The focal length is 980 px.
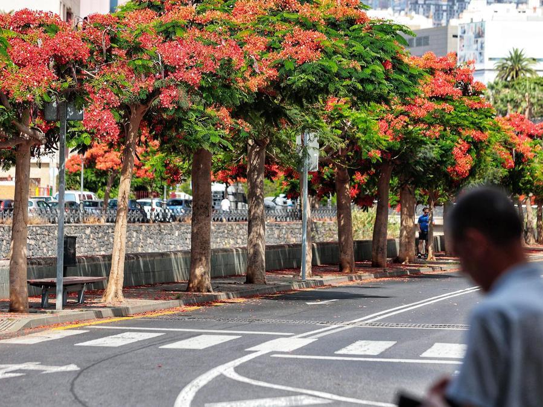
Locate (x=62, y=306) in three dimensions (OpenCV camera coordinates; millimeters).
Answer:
(-3777, 1854, 17836)

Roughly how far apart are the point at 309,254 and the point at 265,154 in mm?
4079

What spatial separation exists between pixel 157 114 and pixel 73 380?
1062 centimetres

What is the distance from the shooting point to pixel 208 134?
1951 cm

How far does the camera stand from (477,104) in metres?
37.2

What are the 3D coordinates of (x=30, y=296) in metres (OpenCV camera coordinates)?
(-5.17, 1.99, 21.19)

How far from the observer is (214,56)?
62.9ft

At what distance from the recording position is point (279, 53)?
20863 millimetres

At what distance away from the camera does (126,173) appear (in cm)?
1998

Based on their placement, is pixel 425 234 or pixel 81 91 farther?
pixel 425 234

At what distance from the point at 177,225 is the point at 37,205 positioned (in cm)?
963

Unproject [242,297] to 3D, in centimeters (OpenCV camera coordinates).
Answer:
(-69, 223, 2325)

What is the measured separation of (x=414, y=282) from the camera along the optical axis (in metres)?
30.4

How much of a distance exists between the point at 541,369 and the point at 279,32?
1942 centimetres

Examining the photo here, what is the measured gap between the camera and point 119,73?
57.8 ft

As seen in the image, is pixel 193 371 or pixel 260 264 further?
pixel 260 264

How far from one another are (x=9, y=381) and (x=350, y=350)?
186 inches

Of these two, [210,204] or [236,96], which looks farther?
[210,204]

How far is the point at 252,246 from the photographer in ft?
87.9

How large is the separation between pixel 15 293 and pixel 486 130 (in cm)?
2474

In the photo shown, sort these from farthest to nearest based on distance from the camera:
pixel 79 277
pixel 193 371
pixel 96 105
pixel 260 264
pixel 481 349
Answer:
1. pixel 260 264
2. pixel 79 277
3. pixel 96 105
4. pixel 193 371
5. pixel 481 349

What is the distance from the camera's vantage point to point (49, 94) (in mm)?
17323

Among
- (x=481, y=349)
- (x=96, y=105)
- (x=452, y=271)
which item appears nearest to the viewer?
(x=481, y=349)
